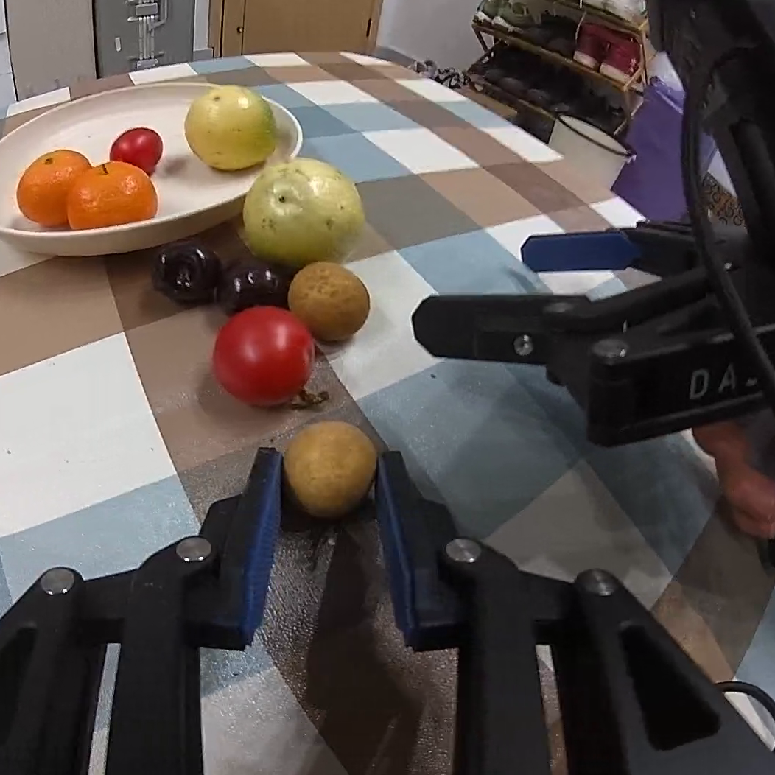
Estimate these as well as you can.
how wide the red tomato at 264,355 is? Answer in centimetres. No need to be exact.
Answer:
Maybe 3 cm.
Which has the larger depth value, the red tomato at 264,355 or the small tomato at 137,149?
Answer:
My answer is the small tomato.
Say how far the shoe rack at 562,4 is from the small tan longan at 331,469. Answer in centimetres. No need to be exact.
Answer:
roughly 167 cm
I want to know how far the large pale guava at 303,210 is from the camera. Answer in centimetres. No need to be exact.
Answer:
Maybe 16 cm.
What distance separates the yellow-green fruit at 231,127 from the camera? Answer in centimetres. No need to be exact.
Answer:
Estimated at 21 cm.
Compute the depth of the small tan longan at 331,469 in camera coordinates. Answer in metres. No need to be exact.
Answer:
That's 0.11 m.
